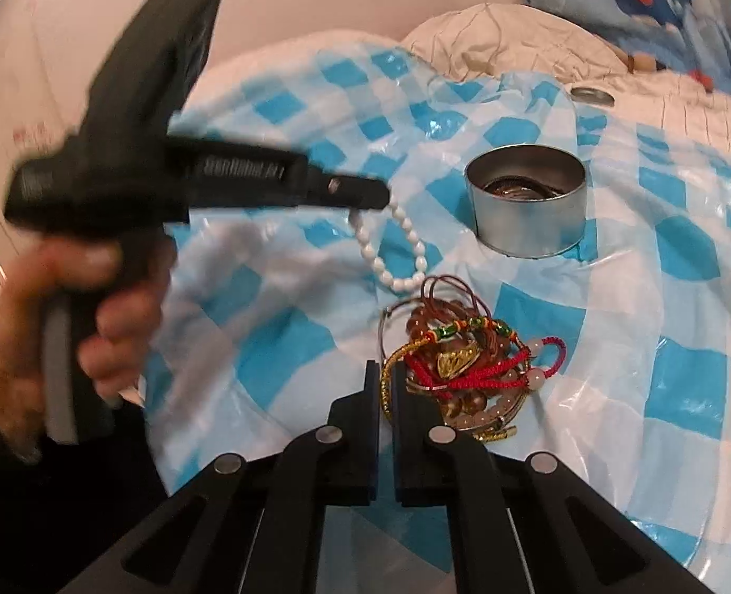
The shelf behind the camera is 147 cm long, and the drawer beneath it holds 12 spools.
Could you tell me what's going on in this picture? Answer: A hand on the left is holding a dark grabber tool with a string of white beads hanging from its tip. Below it is a tangled pile of bracelets and cords in red, brown and gold, with a round metal tin nearby. Two dark gripper jaws reach in from the bottom of the view.
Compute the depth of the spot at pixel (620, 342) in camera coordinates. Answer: Around 13.5 centimeters
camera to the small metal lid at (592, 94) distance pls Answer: Around 44.6 centimeters
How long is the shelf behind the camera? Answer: The shelf behind the camera is 147 cm long.
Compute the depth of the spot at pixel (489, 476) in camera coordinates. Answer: Around 6.1 centimeters
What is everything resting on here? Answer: The things are resting on a shiny, wrinkled sheet with a blue and white checked pattern.
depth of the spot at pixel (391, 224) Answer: Around 23.3 centimeters
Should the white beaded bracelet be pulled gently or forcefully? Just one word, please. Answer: Gently
